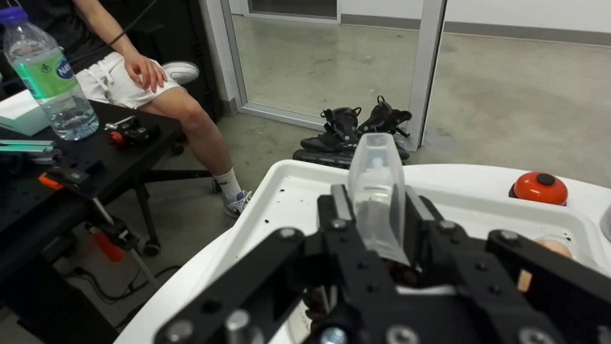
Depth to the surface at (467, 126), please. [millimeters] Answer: about 1915 millimeters
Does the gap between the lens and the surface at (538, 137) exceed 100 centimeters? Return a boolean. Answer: true
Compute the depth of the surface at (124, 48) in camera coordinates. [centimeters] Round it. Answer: about 124 centimeters
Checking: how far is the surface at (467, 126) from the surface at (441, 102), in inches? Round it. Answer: about 11 inches
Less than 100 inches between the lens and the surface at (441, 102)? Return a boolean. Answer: true
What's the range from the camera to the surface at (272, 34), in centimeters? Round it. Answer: about 318 centimeters
